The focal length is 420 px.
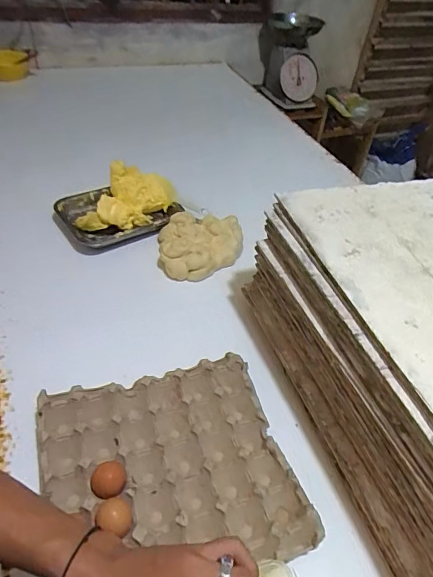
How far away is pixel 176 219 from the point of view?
0.93 metres

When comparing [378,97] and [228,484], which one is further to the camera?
[378,97]

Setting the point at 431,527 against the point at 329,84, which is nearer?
the point at 431,527

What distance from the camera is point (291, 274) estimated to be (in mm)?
637

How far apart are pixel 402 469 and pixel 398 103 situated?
2.44 m

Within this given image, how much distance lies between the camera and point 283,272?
0.64 meters

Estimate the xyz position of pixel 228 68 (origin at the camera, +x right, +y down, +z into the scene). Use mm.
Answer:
(56, -1048, 1999)

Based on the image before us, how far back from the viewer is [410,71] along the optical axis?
91.34 inches

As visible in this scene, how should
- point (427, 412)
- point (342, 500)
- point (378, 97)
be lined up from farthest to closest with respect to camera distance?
point (378, 97)
point (342, 500)
point (427, 412)

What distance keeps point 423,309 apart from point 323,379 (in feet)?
0.55

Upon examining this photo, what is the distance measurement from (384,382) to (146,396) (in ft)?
1.12

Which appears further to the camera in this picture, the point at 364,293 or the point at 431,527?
the point at 364,293

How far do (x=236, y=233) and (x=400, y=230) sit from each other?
0.41 m

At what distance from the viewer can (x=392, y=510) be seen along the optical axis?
510 mm

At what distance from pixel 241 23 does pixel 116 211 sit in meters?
1.51

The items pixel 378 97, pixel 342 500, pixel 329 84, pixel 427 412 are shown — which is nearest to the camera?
pixel 427 412

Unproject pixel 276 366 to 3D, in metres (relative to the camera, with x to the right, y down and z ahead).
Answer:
(0.107, 0.139, 0.752)

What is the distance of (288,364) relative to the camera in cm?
68.1

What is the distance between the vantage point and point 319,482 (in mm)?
642

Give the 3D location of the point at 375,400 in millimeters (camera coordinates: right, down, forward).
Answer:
(187, 131, 495)

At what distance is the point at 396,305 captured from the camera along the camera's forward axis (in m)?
0.52

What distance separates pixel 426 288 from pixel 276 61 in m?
1.66

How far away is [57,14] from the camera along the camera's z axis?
179.7cm
